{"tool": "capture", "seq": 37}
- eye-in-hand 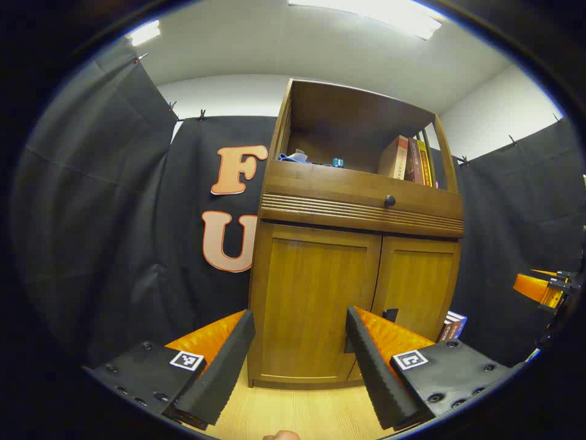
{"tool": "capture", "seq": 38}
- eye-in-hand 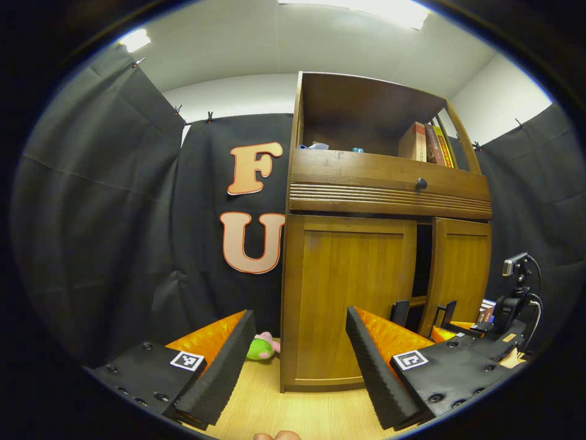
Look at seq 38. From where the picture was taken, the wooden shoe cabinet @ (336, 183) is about 38 cm away.
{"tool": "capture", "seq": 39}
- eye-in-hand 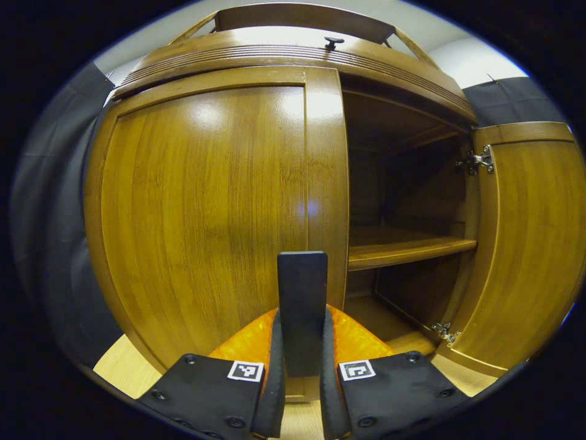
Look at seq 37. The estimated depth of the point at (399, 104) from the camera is 56 cm.
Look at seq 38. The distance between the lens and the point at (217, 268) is 90 cm.
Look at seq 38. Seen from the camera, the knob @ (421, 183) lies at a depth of 35 cm.
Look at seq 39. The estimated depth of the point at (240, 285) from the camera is 16 cm.
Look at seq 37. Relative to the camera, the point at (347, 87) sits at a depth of 55 cm.
